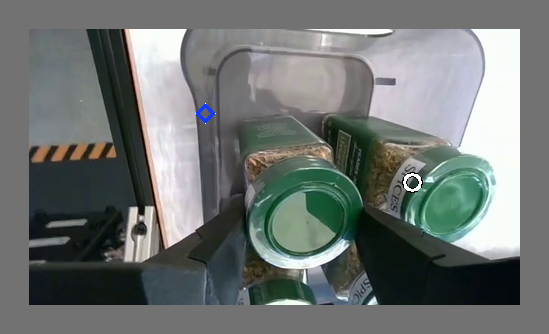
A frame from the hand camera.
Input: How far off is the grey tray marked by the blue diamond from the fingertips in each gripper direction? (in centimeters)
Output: 6.3 to the left; 2.9 up; 9.1 forward
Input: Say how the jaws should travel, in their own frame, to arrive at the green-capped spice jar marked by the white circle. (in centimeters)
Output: 4.6 to the right; 1.4 up; 0.1 back
